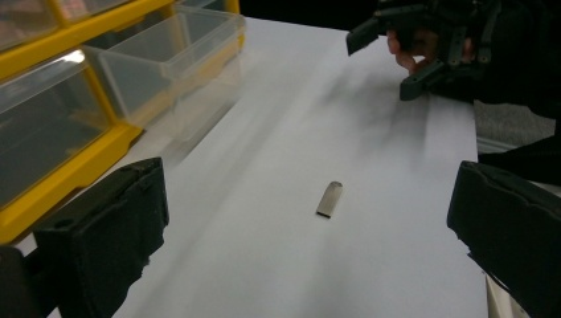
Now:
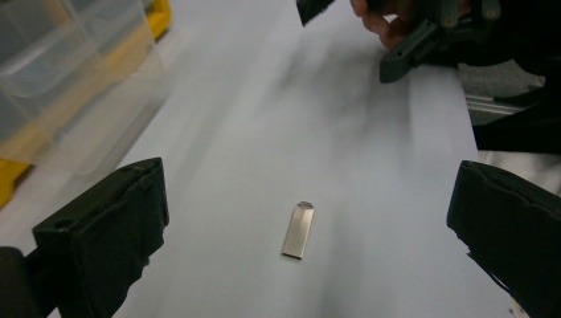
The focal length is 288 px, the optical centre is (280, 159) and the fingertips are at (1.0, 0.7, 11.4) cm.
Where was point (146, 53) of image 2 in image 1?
[222, 67]
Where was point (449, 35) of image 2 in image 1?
[453, 70]
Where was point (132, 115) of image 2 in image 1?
[215, 108]
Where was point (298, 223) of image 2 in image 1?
[330, 195]
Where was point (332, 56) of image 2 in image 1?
[369, 83]
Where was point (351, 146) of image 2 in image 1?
[374, 148]
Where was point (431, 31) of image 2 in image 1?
[440, 66]
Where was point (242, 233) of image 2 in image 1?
[288, 196]
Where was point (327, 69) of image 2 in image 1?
[364, 92]
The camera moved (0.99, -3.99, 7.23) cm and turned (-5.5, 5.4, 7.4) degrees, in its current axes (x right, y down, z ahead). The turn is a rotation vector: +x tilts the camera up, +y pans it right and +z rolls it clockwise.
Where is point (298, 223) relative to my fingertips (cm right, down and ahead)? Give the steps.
Match in image 1: (330, 195)
Lens distortion: small
Without the rotation = (330, 195) rotated by (5.5, -5.4, -7.4) degrees = (305, 162)
Parallax in y = 162 - 223 = -61 px
Pixels from centre = 162 - 159 = 3 px
Depth = (focal length * move down - pixels from centre * move ahead) / parallax = (288 * (-3.99) - 3 * 7.23) / (-61) = (-1149.12 - 21.69) / (-61) = -1170.81 / (-61) = 19.2 cm
Right of the camera = (x - centre x) * depth / focal length = (298 - 280) * 19.2 / 288 = 1.2 cm
Down from the camera = (y - centre y) * depth / focal length = (223 - 159) * 19.2 / 288 = 4.3 cm
From the fingertips = (right, down, depth) - fingertips = (1.2, 4.3, 19.2) - (1.0, 0.7, 11.4) = (0.2, 3.6, 7.8) cm
If I closed now, would that point be between the fingertips? no
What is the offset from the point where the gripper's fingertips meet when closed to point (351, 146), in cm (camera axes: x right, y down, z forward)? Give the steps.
Match in image 1: (374, 148)
Lens distortion: small
Without the rotation = (374, 148) rotated by (5.5, -5.4, -7.4) degrees = (342, 111)
Parallax in y = 111 - 146 = -35 px
Pixels from centre = 111 - 159 = -48 px
Depth = (focal length * move down - pixels from centre * move ahead) / parallax = (288 * (-3.99) - (-48) * 7.23) / (-35) = (-1149.12 - (-347.04)) / (-35) = -802.08 / (-35) = 22.9 cm
Right of the camera = (x - centre x) * depth / focal length = (351 - 280) * 22.9 / 288 = 5.6 cm
Down from the camera = (y - centre y) * depth / focal length = (146 - 159) * 22.9 / 288 = -1.0 cm
From the fingertips = (right, down, depth) - fingertips = (5.6, -1.0, 22.9) - (1.0, 0.7, 11.4) = (4.6, -1.7, 11.5) cm
If I closed now, would that point be between the fingertips? no
